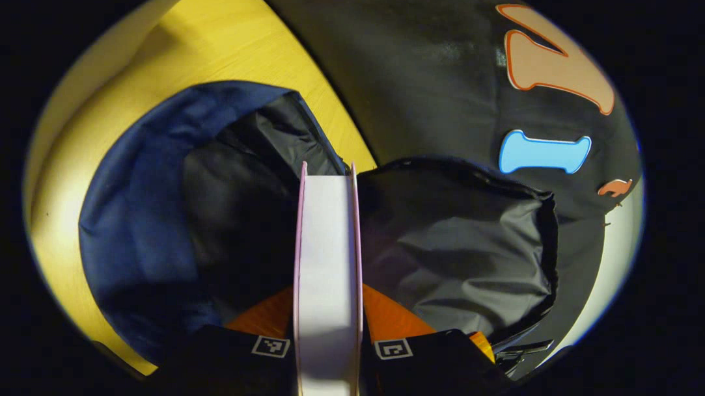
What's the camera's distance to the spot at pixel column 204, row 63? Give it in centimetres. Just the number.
13.4
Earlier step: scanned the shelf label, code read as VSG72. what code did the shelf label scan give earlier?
VSG72
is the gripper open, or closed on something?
closed on something
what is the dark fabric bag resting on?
The dark bag is on a yellowish wooden surface.
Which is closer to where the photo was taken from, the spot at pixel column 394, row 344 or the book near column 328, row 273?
spot at pixel column 394, row 344
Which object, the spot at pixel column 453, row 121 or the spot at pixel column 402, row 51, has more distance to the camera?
spot at pixel column 453, row 121
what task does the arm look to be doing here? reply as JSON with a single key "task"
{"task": "moving a book into or out of a bag"}
